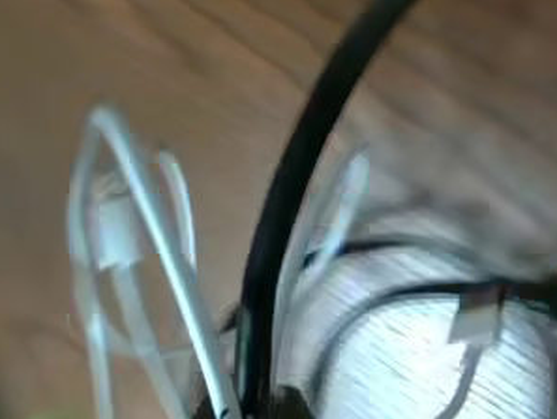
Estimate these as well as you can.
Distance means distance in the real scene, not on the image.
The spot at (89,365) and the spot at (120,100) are 6.4in apart.
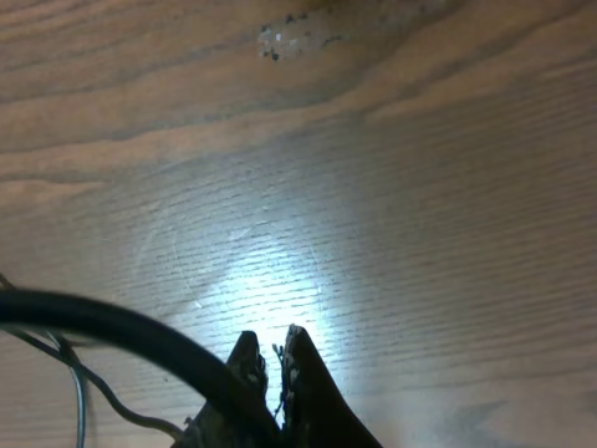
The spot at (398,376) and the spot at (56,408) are 9.0in apart.
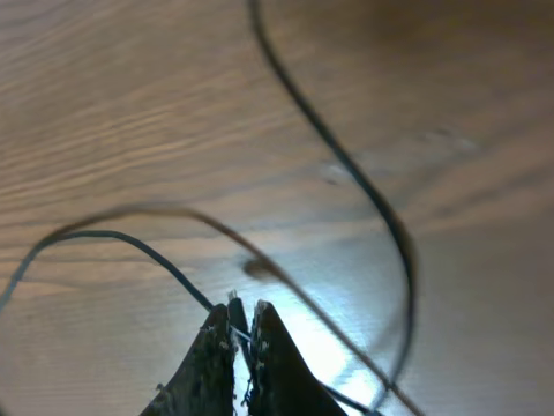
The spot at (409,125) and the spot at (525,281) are 4.1in apart.
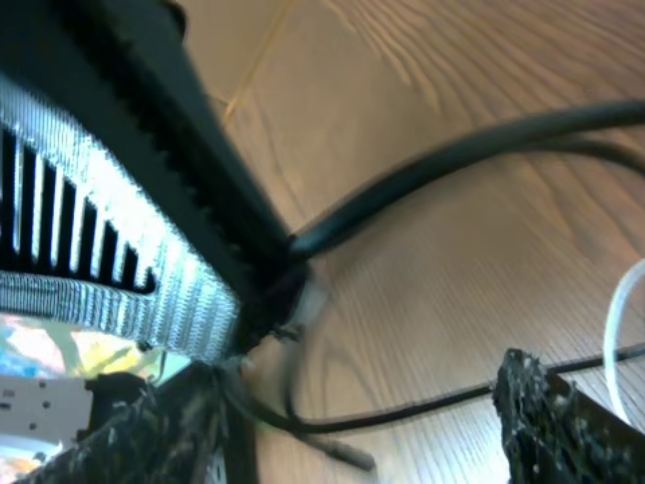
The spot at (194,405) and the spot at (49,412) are 15.7in apart.
